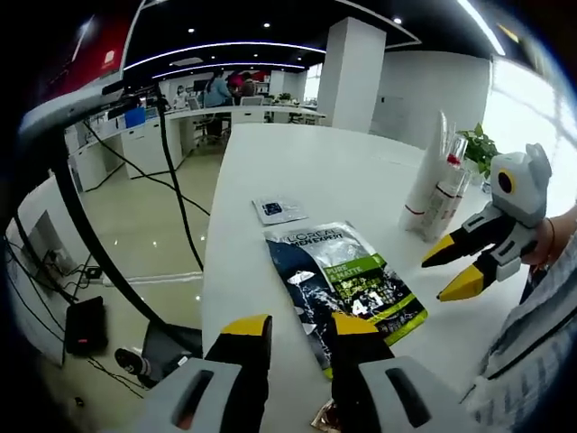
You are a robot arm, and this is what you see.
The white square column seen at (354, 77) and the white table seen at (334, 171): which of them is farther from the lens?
The white square column.
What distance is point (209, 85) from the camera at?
2561 mm.
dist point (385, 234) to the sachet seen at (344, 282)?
112 mm.
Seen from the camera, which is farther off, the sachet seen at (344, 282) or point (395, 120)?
Point (395, 120).
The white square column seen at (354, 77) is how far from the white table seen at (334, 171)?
2415 mm.
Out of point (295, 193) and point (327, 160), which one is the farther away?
Point (327, 160).
